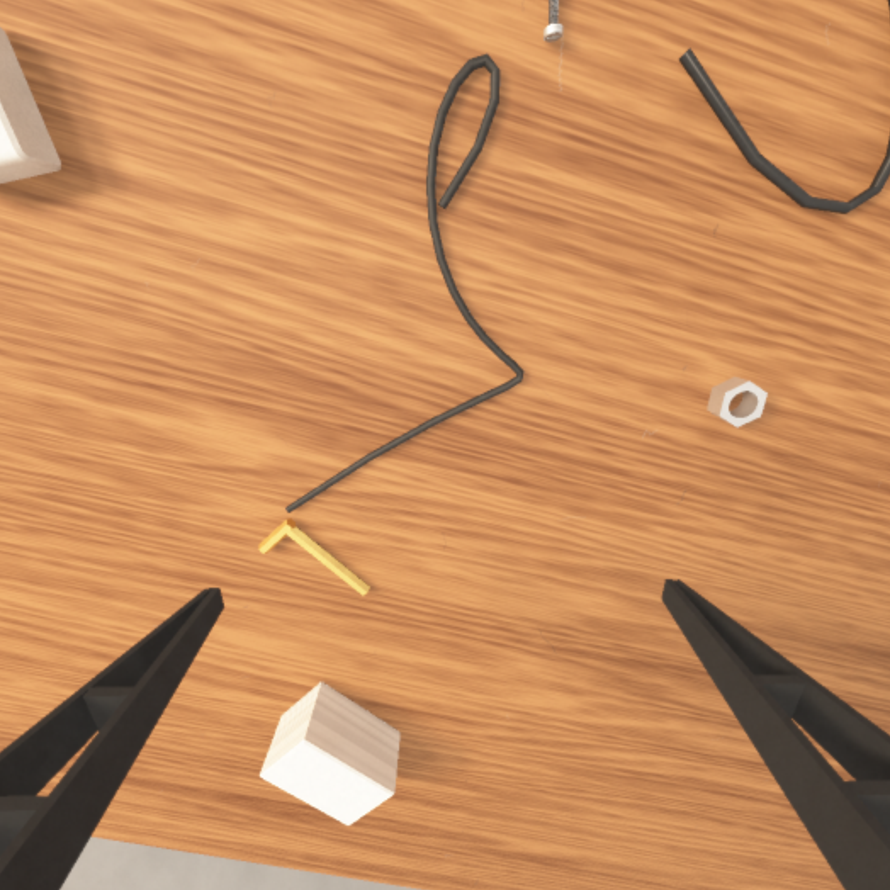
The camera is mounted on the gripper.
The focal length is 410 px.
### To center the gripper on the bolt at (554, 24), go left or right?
Right.

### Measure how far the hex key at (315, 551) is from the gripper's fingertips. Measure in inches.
Roughly 4.3 inches.

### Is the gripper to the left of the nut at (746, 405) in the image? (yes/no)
Yes.

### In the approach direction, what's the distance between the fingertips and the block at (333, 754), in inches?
Roughly 2.1 inches.

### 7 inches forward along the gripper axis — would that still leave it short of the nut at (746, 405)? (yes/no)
No.

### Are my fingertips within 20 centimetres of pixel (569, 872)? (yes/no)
No.

